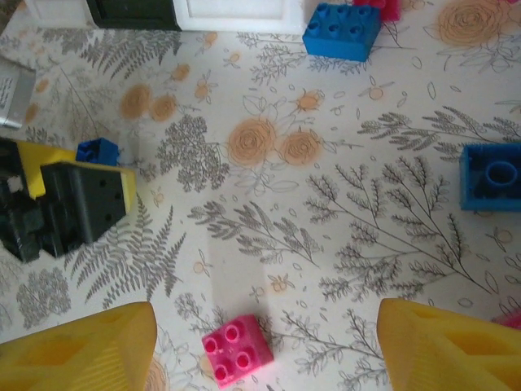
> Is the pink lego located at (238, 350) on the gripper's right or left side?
left
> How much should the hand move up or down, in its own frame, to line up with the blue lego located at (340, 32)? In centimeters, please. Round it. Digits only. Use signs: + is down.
-8
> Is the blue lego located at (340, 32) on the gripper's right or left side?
right
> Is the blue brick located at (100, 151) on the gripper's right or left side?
left
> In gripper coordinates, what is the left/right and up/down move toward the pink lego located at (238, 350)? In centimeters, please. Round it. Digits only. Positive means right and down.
(-2, 9)
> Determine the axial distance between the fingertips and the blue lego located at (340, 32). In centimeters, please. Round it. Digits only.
18
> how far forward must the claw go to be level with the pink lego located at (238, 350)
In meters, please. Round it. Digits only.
0.06
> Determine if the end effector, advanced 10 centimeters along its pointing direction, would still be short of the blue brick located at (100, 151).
yes
